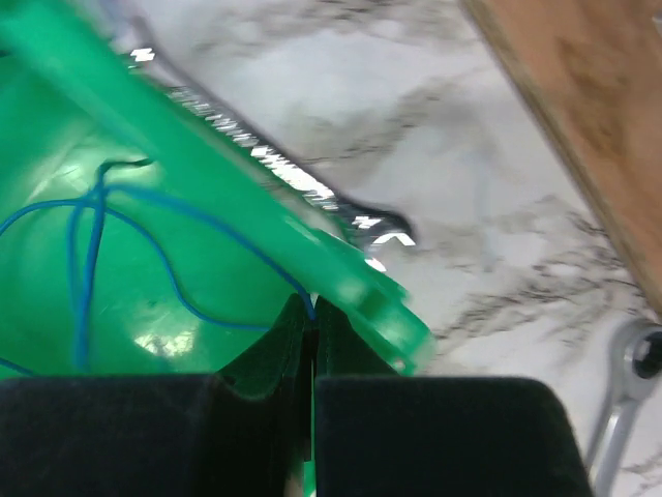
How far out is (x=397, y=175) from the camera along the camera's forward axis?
0.171 meters

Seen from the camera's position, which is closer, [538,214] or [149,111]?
[149,111]

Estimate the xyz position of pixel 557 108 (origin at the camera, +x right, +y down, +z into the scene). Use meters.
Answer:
(0.094, -0.060, 0.170)

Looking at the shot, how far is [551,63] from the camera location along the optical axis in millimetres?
165

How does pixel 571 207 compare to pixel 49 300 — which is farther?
pixel 571 207

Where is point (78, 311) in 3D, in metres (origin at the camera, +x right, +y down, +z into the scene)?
(-0.095, 0.022, 0.150)

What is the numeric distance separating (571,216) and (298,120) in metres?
0.138

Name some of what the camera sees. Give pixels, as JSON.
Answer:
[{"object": "thin blue cable", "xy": [100, 194]}]

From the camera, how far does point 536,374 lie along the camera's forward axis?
20.7 centimetres

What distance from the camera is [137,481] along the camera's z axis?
29 mm

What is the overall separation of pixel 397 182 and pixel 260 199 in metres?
0.061

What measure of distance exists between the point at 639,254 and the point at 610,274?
0.017m

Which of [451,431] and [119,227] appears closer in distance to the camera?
[451,431]

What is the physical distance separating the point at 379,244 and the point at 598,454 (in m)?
0.177

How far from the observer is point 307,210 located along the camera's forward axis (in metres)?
0.165

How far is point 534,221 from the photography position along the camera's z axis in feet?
0.626

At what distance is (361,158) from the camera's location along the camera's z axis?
0.167 meters

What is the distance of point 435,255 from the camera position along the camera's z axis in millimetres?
182
